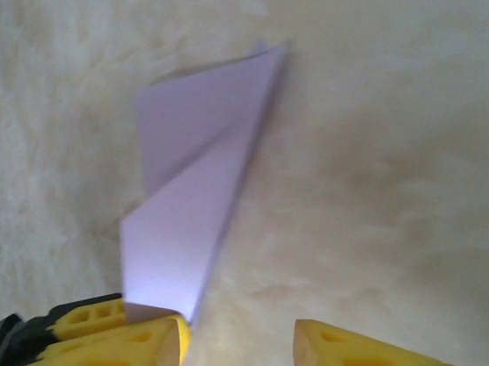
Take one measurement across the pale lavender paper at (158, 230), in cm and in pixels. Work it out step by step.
Physical size: about 12.7 cm
Endpoints: (128, 320), (213, 69)
Size in the image = sqrt((213 - 128)^2 + (320 - 69)^2) = 265 px
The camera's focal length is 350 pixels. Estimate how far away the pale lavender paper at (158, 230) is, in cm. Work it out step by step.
Distance = focal length * physical size / size in the image = 350 * 12.7 / 265 = 16.8 cm
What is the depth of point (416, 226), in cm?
10.6
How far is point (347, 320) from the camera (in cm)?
12.4
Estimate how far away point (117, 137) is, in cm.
22.6
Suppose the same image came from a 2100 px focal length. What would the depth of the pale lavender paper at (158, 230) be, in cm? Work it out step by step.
Distance = focal length * physical size / size in the image = 2100 * 12.7 / 265 = 100.6 cm
